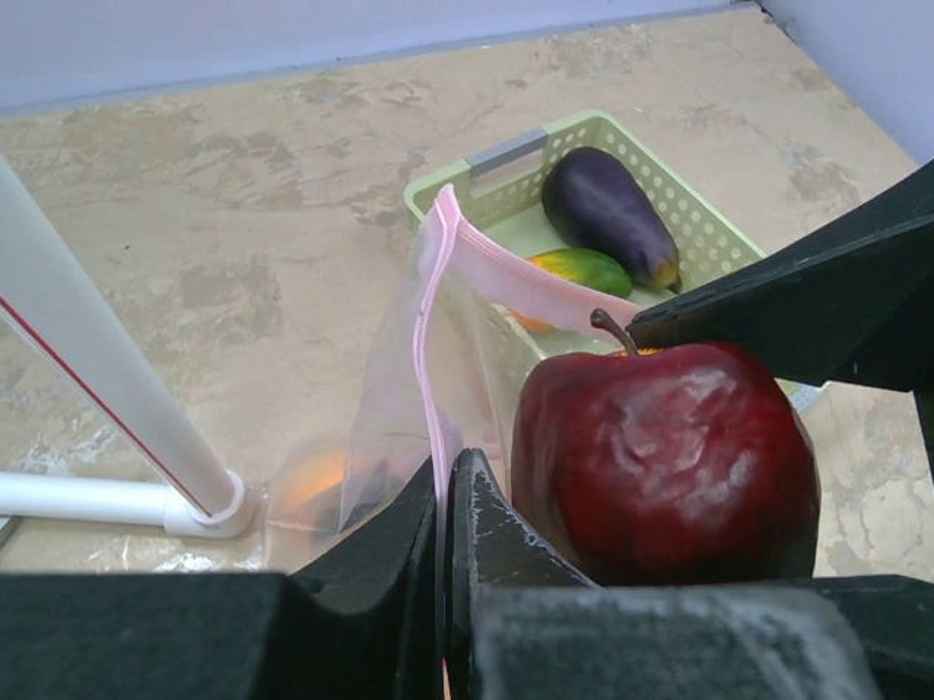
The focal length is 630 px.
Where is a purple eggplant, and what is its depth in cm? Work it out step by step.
Position in the image: (596, 203)
Opposite edges: (560, 162), (662, 288)
Apparent span = √((662 − 560)² + (288 − 162)²) = 162 px
True span ≈ 13.4 cm
Depth = focal length × true span ÷ apparent span = 630 × 13.4 ÷ 162 = 52.1 cm
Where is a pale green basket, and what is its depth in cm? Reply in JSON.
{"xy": [702, 236], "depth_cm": 51.2}
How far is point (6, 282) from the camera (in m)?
0.159
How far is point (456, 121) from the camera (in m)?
0.628
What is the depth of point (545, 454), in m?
0.142
